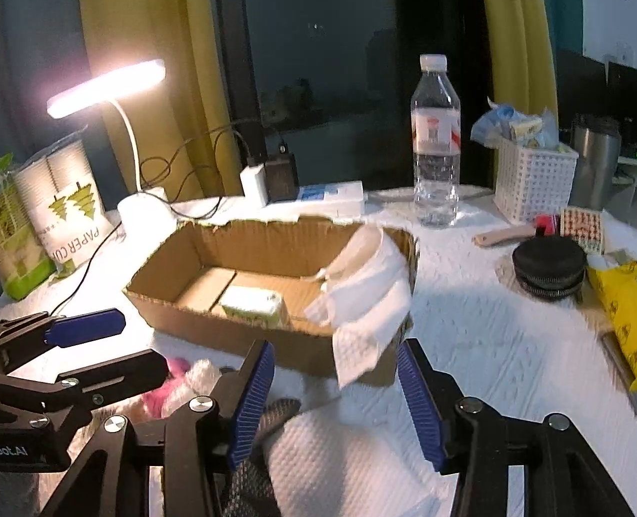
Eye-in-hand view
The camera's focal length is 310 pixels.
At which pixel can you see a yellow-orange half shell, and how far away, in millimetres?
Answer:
no yellow-orange half shell visible
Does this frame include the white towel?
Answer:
yes
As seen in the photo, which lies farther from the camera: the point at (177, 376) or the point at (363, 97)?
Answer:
the point at (363, 97)
